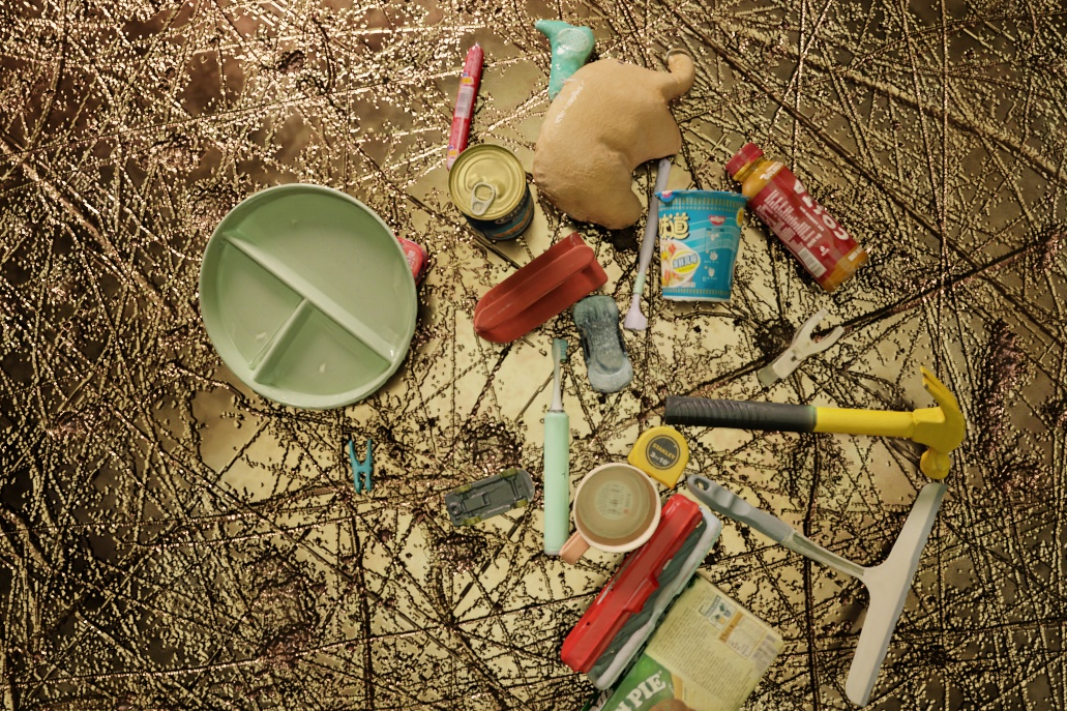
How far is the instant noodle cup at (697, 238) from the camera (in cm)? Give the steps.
Opposite edges: (702, 189), (702, 300)
Actual span parallel to the image plane ≈ 11.4 cm
Span in pixels = 300 − 189 = 111 px
Focal length ≈ 950 px
Depth = focal length × actual span / span in pixels = 950 × 11.4 / 111 = 97.6 cm
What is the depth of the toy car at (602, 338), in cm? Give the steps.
Opposite edges: (591, 295), (615, 392)
Actual span parallel to the image plane ≈ 10.4 cm
Span in pixels = √((615 − 591)² + (392 − 295)²) = 100 px
Depth = focal length × actual span / span in pixels = 950 × 10.4 / 100 = 98.8 cm
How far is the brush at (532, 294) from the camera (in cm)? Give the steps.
Opposite edges: (476, 332), (594, 254)
Actual span parallel to the image plane ≈ 14.5 cm
Span in pixels = √((594 − 476)² + (332 − 254)²) = 141 px
Depth = focal length × actual span / span in pixels = 950 × 14.5 / 141 = 97.7 cm
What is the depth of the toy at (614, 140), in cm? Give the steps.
Opposite edges: (611, 58), (611, 229)
Actual span parallel to the image plane ≈ 17.9 cm
Span in pixels = 229 − 58 = 171 px
Depth = focal length × actual span / span in pixels = 950 × 17.9 / 171 = 99.4 cm
